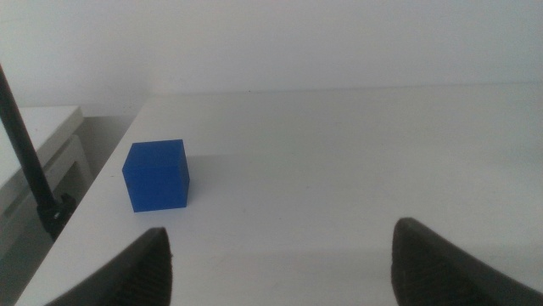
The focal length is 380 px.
What's the spatial distance between the blue cube located at 156,174 and the surface at 74,201? Answer in a sentence.
Measured in 3D, the distance from the blue cube located at 156,174 to the surface at 74,201 is 20.9cm.
Find the distance between the blue cube located at 156,174 and the camera. Answer in a sentence.
The z-distance from the camera to the blue cube located at 156,174 is 36.5cm.
How much farther off is the surface at 174,17 than the surface at 61,210? Answer in a sentence.
With the surface at 61,210 set to zero depth, the surface at 174,17 sits at 9.0cm.
Could you estimate how far the surface at 481,197 is from the camera? Answer in a sentence.
The z-distance from the camera to the surface at 481,197 is 37.8cm.
Determine whether the surface at 74,201 is positioned at a distance of less than 95cm from the camera. Answer yes or no.
Yes
Give the 3D distance separating the surface at 481,197 and the surface at 193,93. Answer in a sentence.
The Euclidean distance from the surface at 481,197 to the surface at 193,93 measures 44.9cm.
Compute the depth of the surface at 181,172 in camera coordinates. Answer in a sentence.
The photo places the surface at 181,172 at a depth of 37.3cm.
